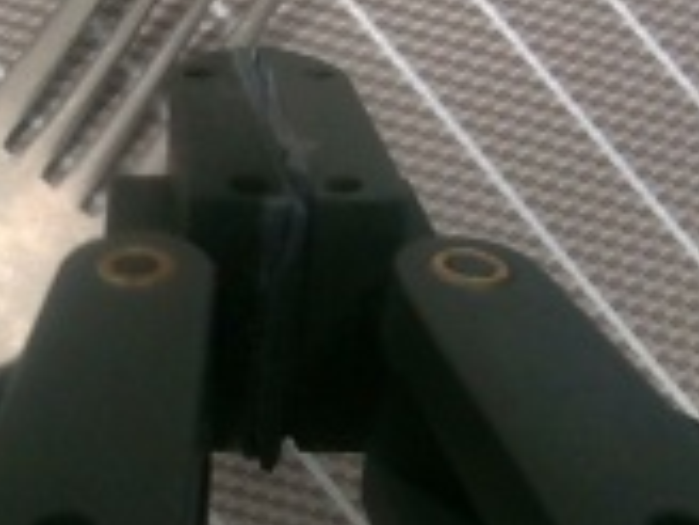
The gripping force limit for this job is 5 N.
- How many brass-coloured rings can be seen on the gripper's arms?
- Two
- Tell me how far into the scene the spot at (692, 403) sits, measured from the camera. Report lengths in cm.
- The depth is 11.7 centimeters.
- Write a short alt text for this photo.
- A dark gripper with its jaws together over a woven surface, beside a metal fork.
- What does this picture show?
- It shows a black gripper seen from above, with a metal fork at the upper left on a grey-brown woven surface marked with pale lines.
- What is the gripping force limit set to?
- 5 N
